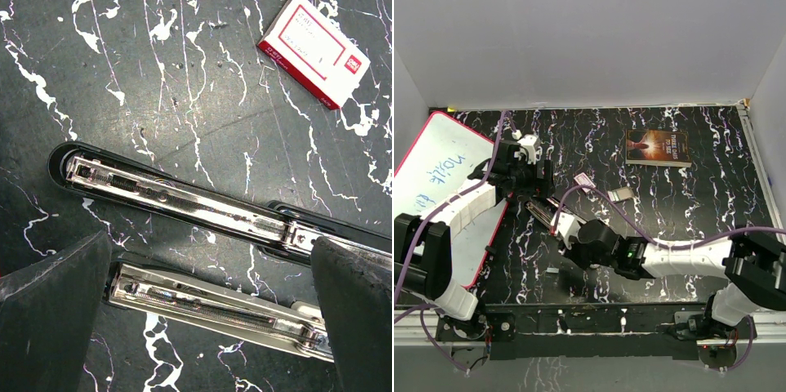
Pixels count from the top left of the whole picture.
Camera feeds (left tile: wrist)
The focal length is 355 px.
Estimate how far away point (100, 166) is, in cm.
18.4
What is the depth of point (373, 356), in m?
0.090
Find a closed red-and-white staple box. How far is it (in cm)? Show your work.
Position in the image: (314, 53)
Endpoints: (294, 78), (336, 28)
Apparent size = sqrt((336 - 294)^2 + (78 - 28)^2) = 65 px
Real size ≈ 4.1 cm
Depth = focal length * real size / apparent size = 355 * 4.1 / 65 = 22.4 cm
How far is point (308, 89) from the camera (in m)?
0.236
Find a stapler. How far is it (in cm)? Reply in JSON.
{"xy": [200, 204], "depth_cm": 20.2}
